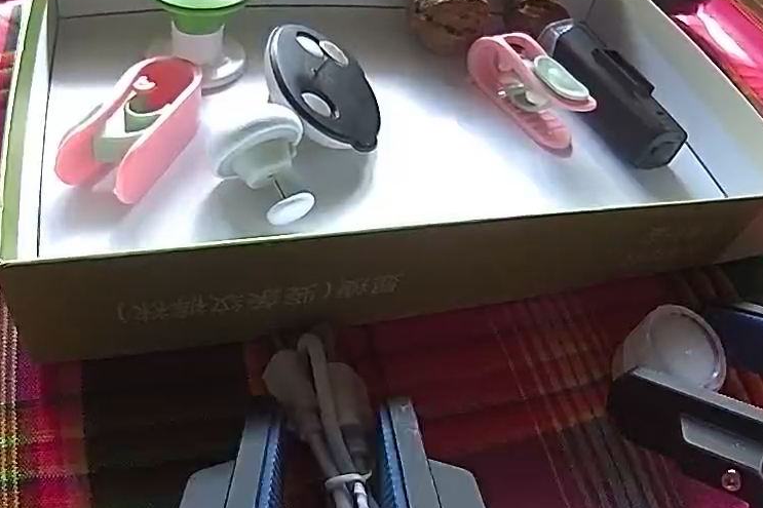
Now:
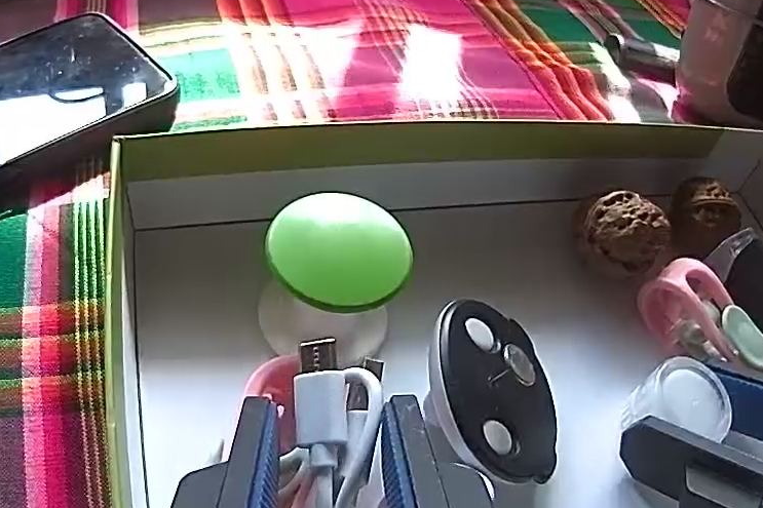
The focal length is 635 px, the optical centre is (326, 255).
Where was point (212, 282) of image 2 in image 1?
[117, 37]
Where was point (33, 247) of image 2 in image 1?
out of view
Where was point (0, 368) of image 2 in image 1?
out of view
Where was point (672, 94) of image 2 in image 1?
out of view
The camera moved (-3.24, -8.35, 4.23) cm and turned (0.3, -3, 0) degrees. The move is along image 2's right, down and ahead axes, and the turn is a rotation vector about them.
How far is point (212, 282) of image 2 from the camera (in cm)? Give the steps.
Same point in image 1: (117, 37)
Lens distortion: too large to triangulate
Estimated depth ≈ 16.8 cm
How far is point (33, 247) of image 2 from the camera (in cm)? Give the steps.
Same point in image 1: out of view, so can't triangulate
Estimated depth ≈ 17.1 cm
